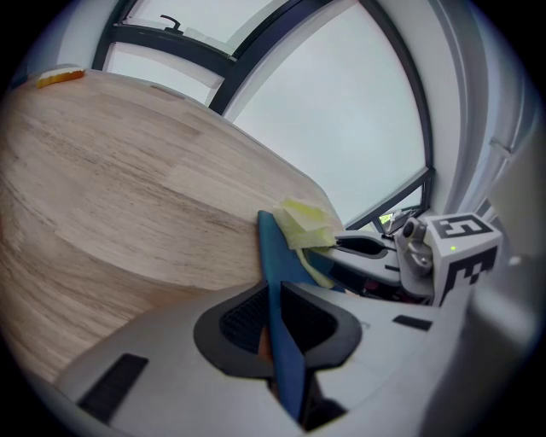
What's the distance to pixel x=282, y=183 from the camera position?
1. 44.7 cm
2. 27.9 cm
2

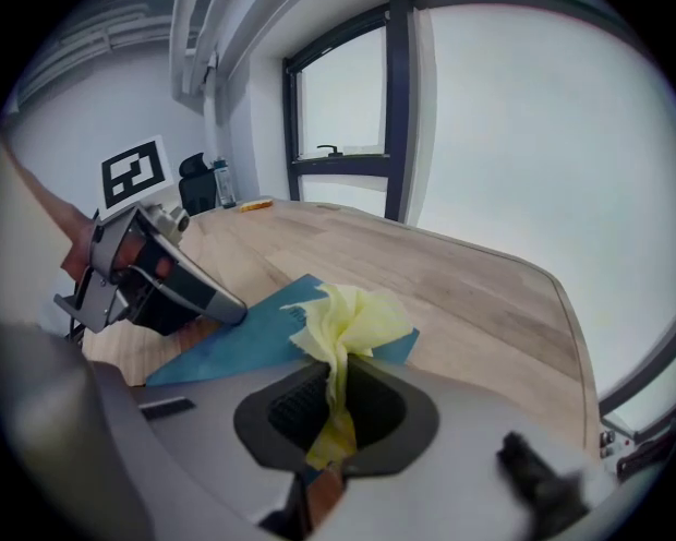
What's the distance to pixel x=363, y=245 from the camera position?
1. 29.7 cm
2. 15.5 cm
1

